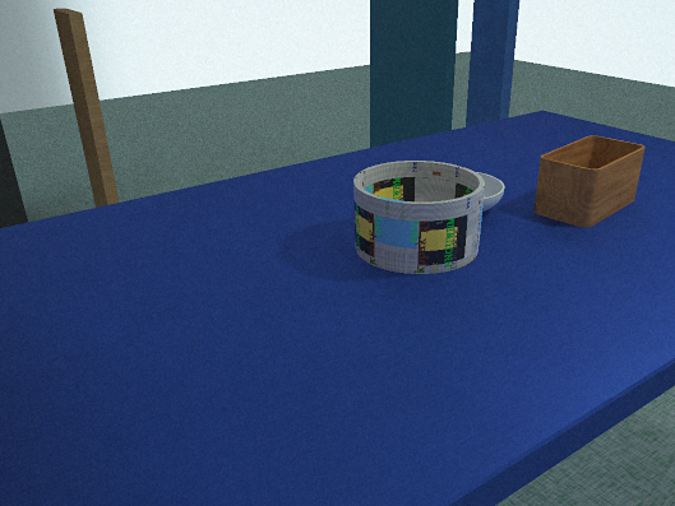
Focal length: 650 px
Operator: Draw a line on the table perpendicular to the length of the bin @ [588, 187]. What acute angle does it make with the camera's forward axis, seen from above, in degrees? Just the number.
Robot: 44
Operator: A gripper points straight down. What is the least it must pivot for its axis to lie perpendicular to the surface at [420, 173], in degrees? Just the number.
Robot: 90
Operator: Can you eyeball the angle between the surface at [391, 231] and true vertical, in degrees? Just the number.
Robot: 0
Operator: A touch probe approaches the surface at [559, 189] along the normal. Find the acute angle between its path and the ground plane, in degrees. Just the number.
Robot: 0
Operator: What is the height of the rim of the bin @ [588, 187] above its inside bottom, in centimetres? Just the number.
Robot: 6.2
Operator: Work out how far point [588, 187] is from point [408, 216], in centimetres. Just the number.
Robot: 22.3
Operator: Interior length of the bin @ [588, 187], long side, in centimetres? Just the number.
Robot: 12.0
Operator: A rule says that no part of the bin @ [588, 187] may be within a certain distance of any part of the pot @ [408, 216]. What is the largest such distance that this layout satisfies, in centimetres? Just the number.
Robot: 10.2
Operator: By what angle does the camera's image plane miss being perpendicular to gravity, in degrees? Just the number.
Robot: 65
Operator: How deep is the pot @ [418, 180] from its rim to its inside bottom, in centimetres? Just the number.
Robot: 6.7
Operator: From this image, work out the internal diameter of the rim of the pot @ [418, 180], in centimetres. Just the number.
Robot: 11.6
